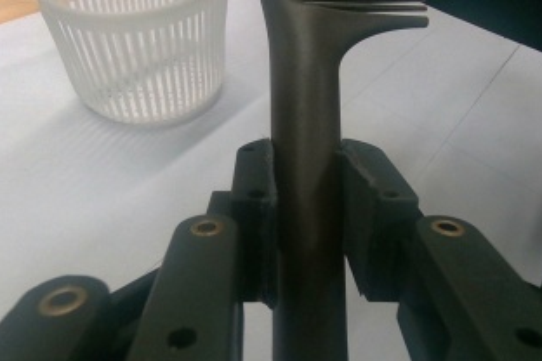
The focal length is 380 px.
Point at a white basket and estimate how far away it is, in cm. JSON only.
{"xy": [141, 47], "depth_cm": 23.9}
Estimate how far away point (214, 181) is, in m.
0.274
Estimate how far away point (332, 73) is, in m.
0.096
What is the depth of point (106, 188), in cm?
25.9
